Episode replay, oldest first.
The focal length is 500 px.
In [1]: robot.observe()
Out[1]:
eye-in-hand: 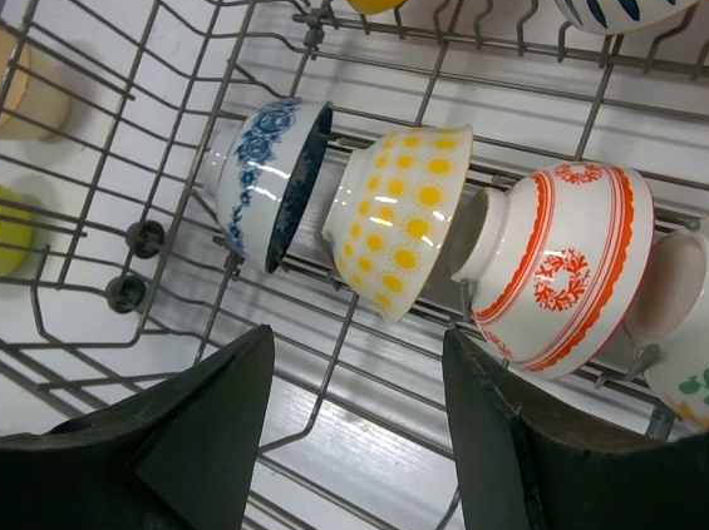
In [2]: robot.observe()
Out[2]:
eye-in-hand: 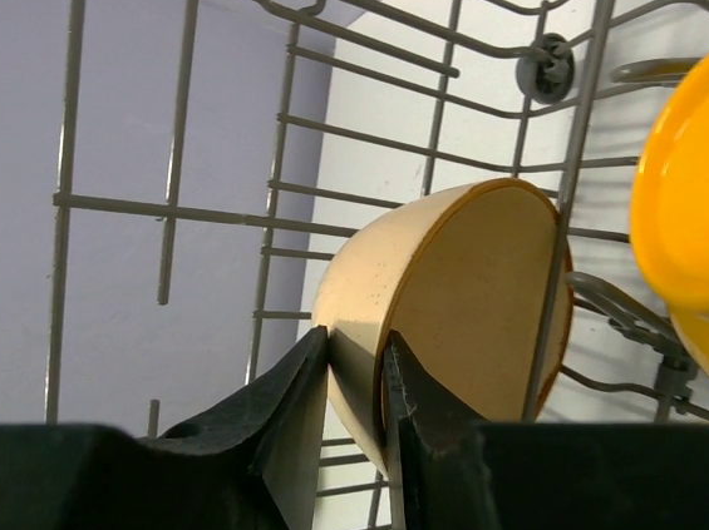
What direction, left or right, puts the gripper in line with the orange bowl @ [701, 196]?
right

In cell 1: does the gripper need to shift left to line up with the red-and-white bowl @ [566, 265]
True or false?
false

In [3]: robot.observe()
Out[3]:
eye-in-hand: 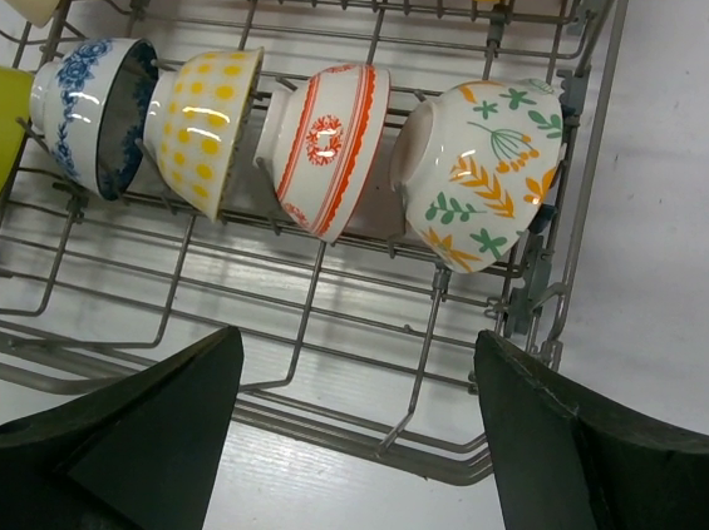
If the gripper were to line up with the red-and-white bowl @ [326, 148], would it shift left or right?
left

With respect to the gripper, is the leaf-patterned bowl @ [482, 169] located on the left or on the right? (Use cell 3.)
right

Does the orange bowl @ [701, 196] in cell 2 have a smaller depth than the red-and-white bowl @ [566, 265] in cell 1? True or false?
true

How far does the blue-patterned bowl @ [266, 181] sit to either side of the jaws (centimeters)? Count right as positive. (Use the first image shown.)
-5.3

